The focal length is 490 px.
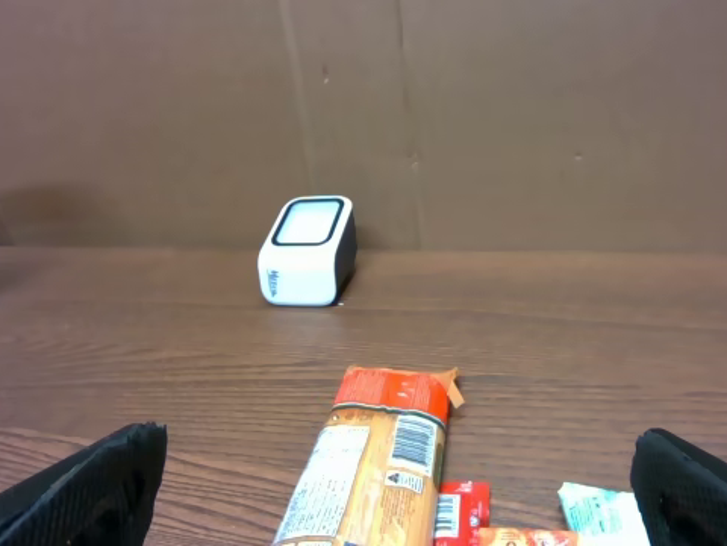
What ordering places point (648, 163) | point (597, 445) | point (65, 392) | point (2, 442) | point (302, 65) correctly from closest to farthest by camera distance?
point (597, 445) → point (2, 442) → point (65, 392) → point (648, 163) → point (302, 65)

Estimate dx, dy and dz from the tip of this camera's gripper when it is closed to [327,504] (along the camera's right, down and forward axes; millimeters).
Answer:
(-26, 91, 173)

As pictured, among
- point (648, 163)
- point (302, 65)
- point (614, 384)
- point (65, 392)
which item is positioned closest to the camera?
point (614, 384)

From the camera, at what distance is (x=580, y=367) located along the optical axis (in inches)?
15.21

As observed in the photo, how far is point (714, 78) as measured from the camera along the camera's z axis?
461 millimetres

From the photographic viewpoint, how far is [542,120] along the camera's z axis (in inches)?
21.03

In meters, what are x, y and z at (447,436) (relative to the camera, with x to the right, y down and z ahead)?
(0.060, 0.115, 0.343)

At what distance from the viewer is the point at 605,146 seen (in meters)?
0.52

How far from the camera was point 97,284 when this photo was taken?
694mm

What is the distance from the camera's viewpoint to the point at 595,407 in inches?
13.61

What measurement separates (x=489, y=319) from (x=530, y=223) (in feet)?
0.58

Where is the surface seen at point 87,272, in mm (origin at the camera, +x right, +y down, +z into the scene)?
(-399, -1, 742)

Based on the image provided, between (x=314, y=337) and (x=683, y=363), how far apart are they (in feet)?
1.07

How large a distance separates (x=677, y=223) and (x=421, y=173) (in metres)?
0.30

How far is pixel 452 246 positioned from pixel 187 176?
399mm

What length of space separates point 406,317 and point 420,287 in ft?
0.21

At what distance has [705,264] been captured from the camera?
0.51 metres

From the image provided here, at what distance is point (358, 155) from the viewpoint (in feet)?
2.06

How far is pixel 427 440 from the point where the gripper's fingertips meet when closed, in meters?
0.23

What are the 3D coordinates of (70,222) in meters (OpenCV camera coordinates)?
(-0.491, -0.086, 0.862)

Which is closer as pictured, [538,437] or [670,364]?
[538,437]

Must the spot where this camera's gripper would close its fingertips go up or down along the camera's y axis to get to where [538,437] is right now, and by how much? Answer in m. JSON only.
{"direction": "down", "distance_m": 0.079}

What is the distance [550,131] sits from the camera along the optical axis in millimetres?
536

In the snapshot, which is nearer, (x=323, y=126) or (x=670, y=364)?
(x=670, y=364)

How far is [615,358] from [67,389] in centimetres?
48.7

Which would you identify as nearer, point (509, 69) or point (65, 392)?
point (65, 392)

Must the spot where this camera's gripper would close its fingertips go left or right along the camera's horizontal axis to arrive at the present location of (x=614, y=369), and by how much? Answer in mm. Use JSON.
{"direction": "right", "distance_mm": 194}
